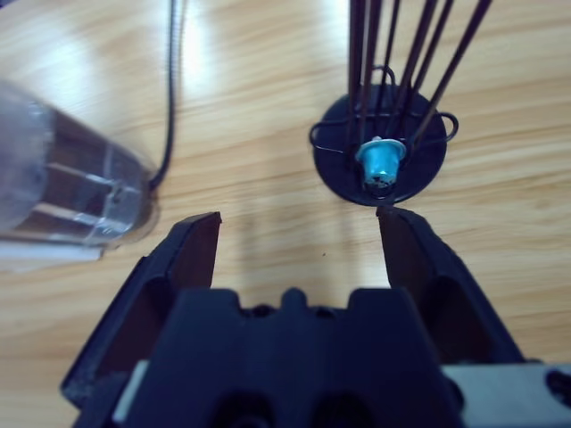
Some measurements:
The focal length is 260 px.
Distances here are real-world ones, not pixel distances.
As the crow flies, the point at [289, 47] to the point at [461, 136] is 18.7 centimeters.
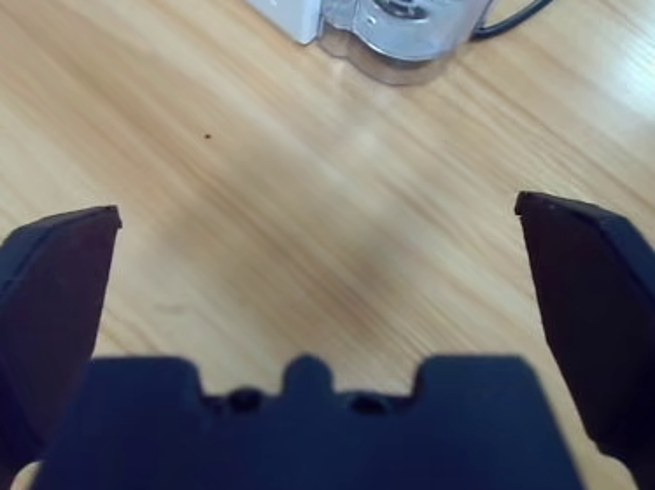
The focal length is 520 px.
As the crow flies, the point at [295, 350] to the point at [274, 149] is 10.4 centimeters.
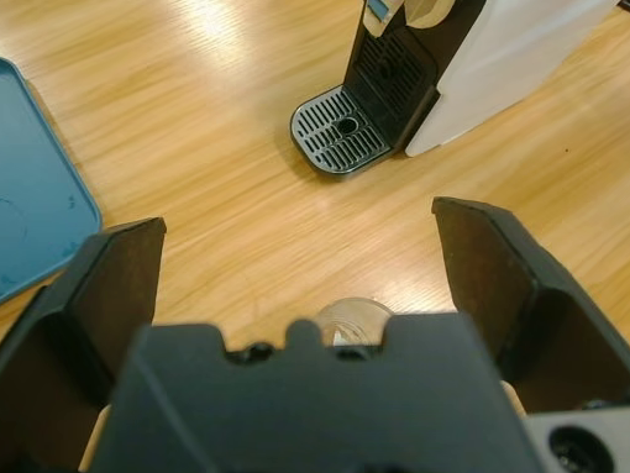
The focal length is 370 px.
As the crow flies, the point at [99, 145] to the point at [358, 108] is 25.1 centimeters.
